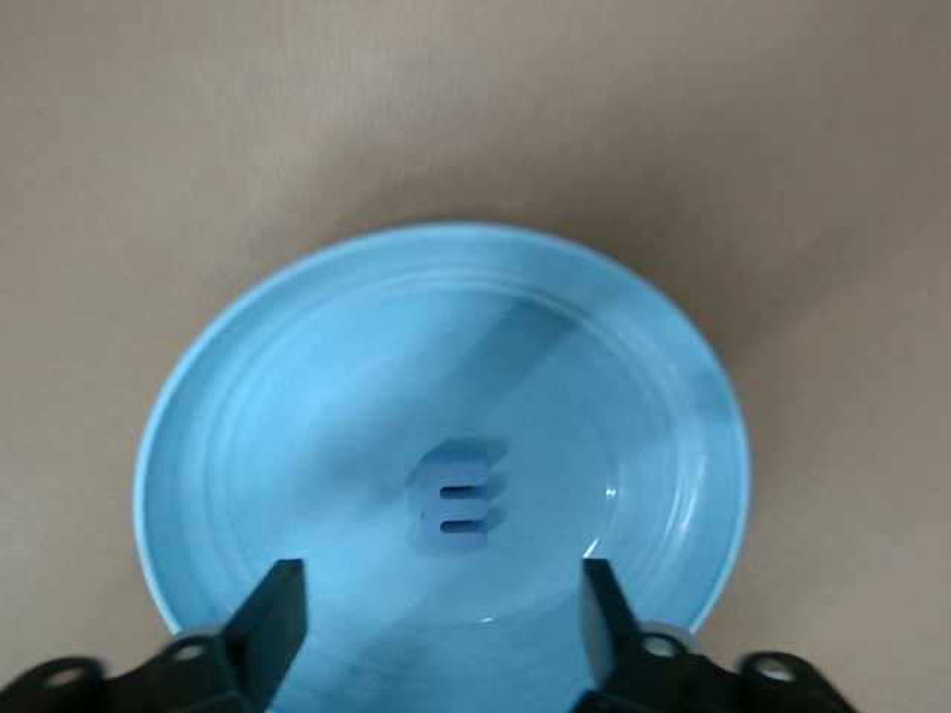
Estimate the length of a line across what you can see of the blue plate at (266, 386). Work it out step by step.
Physical size ≈ 19.0 cm
Edges: (137, 468), (748, 468)
Size in the image = 748 - 137 = 611 px
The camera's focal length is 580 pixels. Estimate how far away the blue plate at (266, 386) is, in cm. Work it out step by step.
Distance = focal length * physical size / size in the image = 580 * 19.0 / 611 = 18.0 cm
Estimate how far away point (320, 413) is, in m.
0.190
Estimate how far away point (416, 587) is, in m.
0.212
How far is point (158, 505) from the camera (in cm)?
17.7
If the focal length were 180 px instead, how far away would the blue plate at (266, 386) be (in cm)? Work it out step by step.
Distance = focal length * physical size / size in the image = 180 * 19.0 / 611 = 5.6 cm
